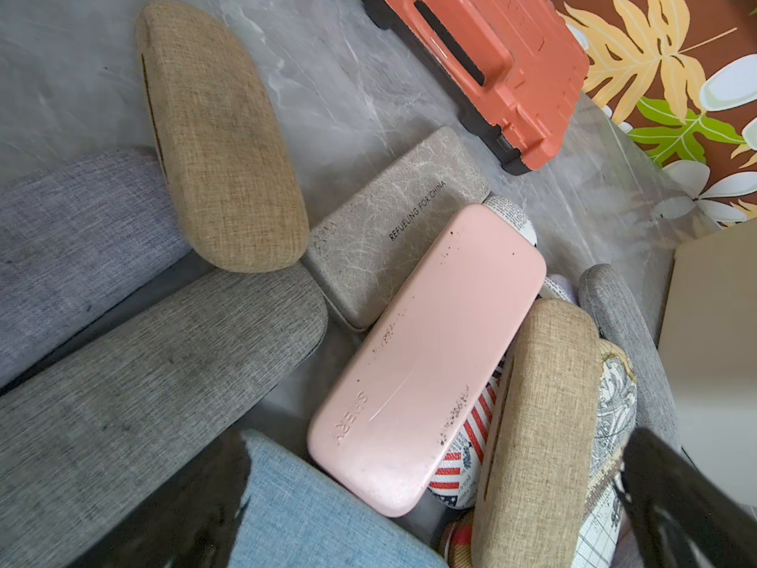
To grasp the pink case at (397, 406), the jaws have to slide left.
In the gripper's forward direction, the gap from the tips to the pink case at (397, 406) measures 0.08 m.
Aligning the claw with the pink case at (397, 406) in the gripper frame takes 0.02 m to the left and 0.08 m down.
